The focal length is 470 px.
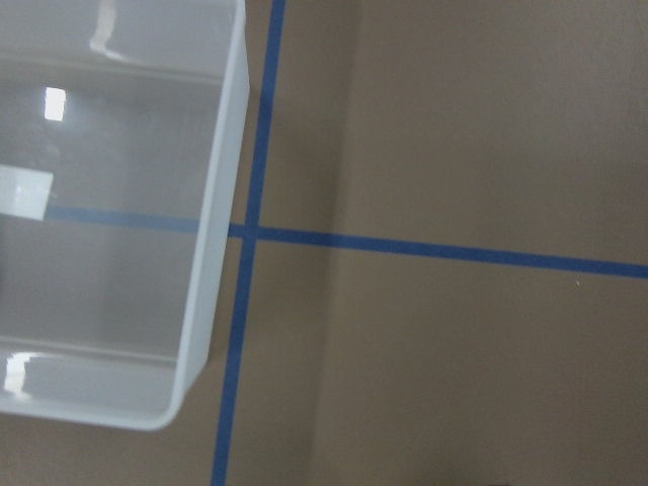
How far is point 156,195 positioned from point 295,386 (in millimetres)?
169

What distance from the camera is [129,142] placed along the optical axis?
1.132 feet

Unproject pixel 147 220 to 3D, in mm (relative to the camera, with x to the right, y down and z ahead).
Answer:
(-128, -19, 340)

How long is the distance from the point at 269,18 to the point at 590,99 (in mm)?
253

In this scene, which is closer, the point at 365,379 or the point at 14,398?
the point at 14,398

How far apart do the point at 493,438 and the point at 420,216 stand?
6.57 inches

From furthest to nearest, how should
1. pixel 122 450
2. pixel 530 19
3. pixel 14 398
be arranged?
pixel 530 19, pixel 122 450, pixel 14 398

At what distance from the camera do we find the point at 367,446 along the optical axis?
33.1 centimetres

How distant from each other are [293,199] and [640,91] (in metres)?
0.28

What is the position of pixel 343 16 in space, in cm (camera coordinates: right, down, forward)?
(1.5, -17.6, 36.1)

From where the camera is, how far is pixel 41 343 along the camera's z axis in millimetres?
329

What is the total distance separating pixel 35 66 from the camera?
34.9cm

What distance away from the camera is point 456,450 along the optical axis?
33.2 centimetres

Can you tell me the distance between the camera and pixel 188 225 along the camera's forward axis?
340mm

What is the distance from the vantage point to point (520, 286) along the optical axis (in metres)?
0.34

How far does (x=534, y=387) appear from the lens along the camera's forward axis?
33.8 centimetres

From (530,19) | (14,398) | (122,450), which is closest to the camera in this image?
(14,398)

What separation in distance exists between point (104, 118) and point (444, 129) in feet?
0.83

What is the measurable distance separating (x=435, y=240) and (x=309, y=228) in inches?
3.67

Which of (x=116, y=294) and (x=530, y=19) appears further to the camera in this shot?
(x=530, y=19)

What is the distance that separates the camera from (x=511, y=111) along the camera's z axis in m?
0.36

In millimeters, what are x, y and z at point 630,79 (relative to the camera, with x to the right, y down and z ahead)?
(236, -129, 362)
